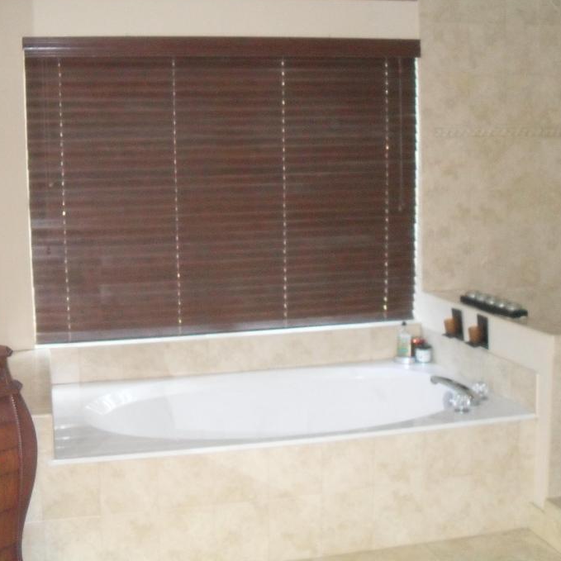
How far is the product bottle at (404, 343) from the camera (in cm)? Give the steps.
Edges: (404, 321), (404, 361)
Physical size ≈ 19.9 cm
Apparent size = 361 − 321 = 40 px
Focal length ≈ 860 px
Depth = focal length × physical size / apparent size = 860 × 19.9 / 40 = 427.9 cm
